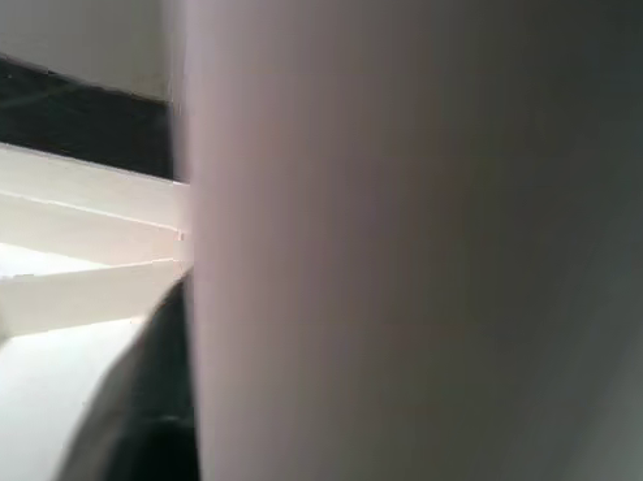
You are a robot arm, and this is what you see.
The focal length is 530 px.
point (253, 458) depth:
2.6 in
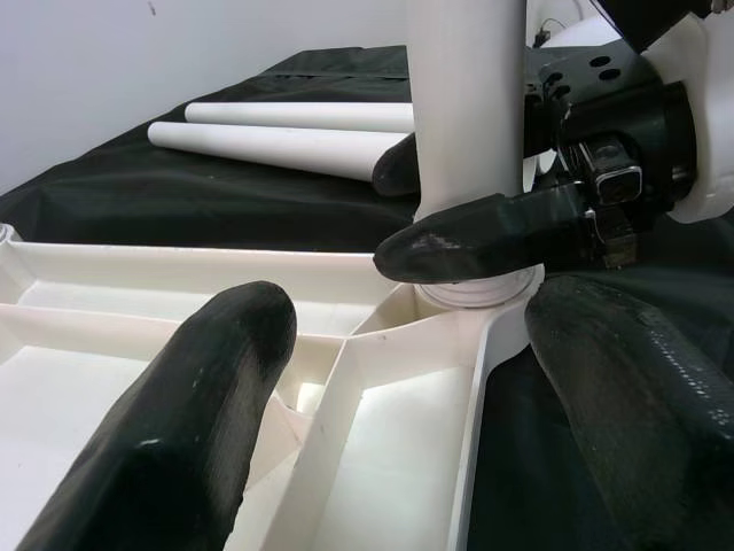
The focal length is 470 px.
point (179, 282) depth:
10.9 in
